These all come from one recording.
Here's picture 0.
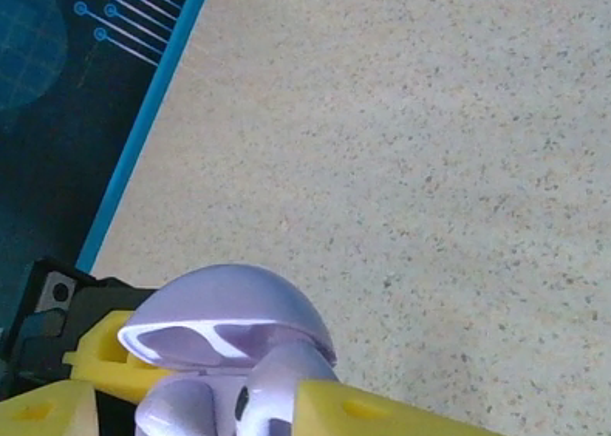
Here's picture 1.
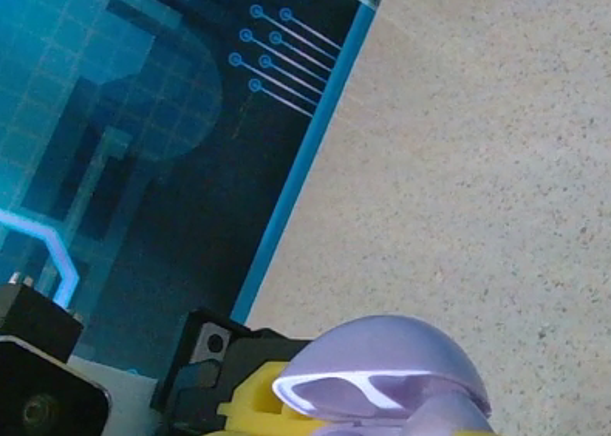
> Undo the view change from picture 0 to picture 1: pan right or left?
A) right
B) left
A
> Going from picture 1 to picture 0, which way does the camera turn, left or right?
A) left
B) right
B
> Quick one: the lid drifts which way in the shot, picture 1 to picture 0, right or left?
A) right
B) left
B
